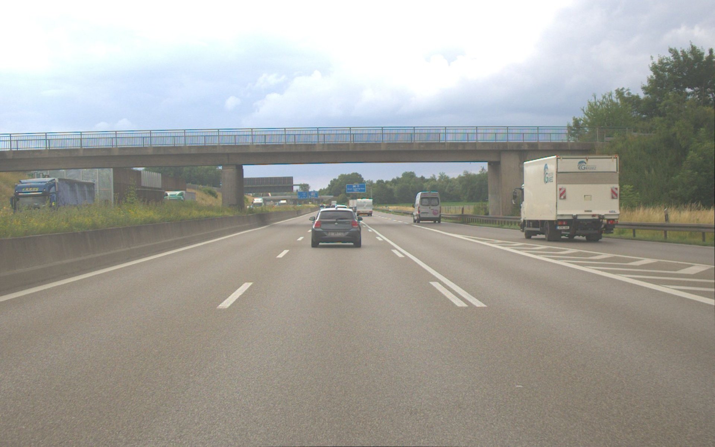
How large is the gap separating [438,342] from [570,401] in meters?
4.22

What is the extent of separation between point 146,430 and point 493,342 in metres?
6.17

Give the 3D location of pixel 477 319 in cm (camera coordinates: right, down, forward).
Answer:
(162, 132, 1694)

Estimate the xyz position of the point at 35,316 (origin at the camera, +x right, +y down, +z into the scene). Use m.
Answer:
(-4.44, 1.34, 17.69)

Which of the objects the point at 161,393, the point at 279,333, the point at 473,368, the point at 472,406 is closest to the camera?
the point at 472,406

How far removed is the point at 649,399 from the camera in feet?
32.7

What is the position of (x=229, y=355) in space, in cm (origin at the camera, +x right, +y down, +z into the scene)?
(-127, 137, 1295)

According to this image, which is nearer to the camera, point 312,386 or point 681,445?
point 681,445

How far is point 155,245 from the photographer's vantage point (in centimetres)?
3935

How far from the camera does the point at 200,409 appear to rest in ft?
31.1

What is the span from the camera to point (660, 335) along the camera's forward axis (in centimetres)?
1487

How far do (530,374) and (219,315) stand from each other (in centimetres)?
703

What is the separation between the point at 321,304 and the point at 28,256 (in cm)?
745

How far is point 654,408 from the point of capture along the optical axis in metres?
9.55

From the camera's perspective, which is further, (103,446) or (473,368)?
(473,368)

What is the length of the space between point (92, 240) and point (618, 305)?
15.0 metres

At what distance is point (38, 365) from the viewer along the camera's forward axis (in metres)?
12.1

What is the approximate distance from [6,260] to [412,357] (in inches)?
471

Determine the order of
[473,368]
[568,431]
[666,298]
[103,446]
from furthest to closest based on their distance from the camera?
[666,298], [473,368], [568,431], [103,446]

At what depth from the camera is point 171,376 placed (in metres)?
11.4

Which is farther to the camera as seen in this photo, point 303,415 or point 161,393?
point 161,393

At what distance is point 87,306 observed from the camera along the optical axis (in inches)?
764

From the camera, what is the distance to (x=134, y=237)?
3619cm
